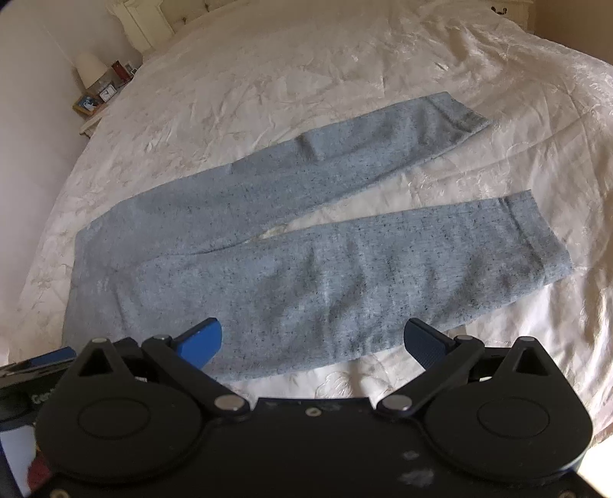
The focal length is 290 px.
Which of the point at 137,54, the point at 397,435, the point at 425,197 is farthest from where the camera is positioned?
the point at 137,54

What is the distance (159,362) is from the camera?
71mm

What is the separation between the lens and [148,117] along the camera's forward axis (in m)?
0.683

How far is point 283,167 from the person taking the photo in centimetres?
41.7

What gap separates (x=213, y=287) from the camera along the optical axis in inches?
13.69

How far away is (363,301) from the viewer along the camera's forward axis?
0.974ft

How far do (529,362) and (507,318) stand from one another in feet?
0.734

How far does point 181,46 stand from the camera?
96.5 cm

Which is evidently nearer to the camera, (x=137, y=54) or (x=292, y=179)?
(x=292, y=179)

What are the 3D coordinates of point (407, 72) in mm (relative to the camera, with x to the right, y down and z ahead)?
(179, -353, 435)

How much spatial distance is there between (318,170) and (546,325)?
358 millimetres

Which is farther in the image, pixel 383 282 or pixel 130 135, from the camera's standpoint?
pixel 130 135

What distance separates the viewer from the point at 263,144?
452 millimetres

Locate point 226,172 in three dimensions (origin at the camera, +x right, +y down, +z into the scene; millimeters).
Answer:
(-146, -145, 452)

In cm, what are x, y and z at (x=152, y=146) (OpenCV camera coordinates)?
(-40.1, -28.2, 59.0)

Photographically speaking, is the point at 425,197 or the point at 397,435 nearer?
the point at 397,435

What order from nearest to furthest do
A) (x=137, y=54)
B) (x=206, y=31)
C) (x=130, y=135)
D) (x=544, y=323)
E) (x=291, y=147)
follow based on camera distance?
1. (x=544, y=323)
2. (x=291, y=147)
3. (x=130, y=135)
4. (x=206, y=31)
5. (x=137, y=54)

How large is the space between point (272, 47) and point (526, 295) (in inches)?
31.82

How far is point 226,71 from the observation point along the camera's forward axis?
63.9cm

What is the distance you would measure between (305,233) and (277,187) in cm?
9.7

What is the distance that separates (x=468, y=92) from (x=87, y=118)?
221.2 cm

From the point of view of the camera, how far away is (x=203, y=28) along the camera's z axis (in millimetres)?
1007

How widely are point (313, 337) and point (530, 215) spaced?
0.992 feet
